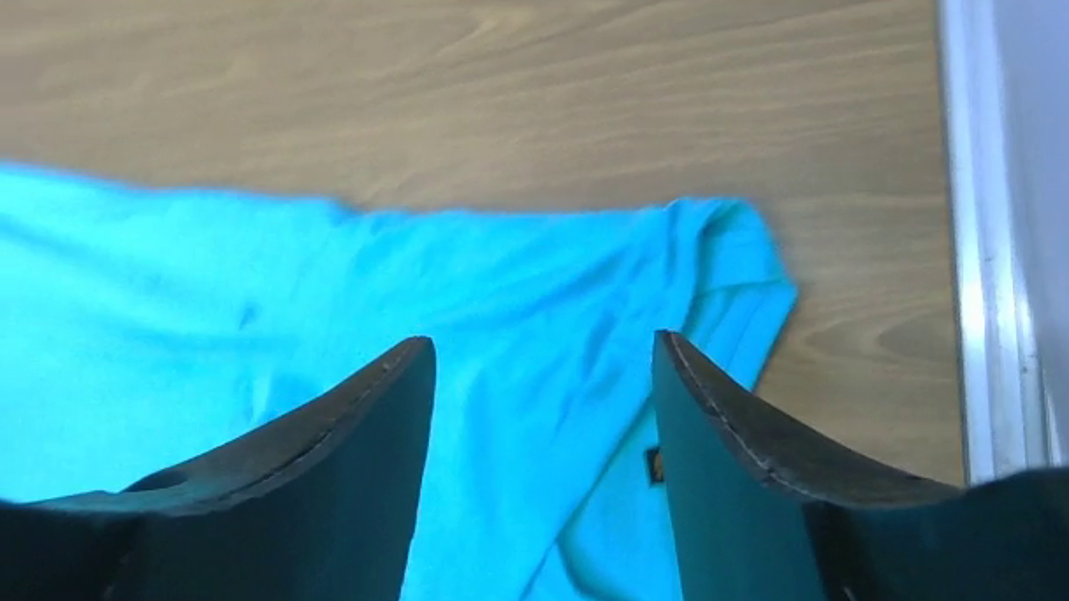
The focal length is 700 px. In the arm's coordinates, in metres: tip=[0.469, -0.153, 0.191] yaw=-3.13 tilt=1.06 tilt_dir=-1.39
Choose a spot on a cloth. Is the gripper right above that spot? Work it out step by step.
Cloth: pixel (173, 318)
Where the gripper would land: (663, 361)
Offset right in the image ≈ -0.265 m
Offset up in the image ≈ 0.026 m
Image right, in the arm's axes = (cos(yaw), sin(yaw)) = (cos(-3.13), sin(-3.13)) = (-1.000, -0.012)
Image up, in the arm's axes = (-sin(yaw), cos(yaw)) = (0.012, -1.000)
Move = offset right × image right + offset up × image up = -0.265 × (-1.000, -0.012) + 0.026 × (0.012, -1.000) = (0.265, -0.023) m
New position = tip + move = (0.469, -0.153) + (0.265, -0.023) = (0.734, -0.176) m
Distance to move = √(0.265² + (-0.023)²) = 0.266 m
Lined up (within 0.02 m)? 0.266 ≥ 0.02, so no
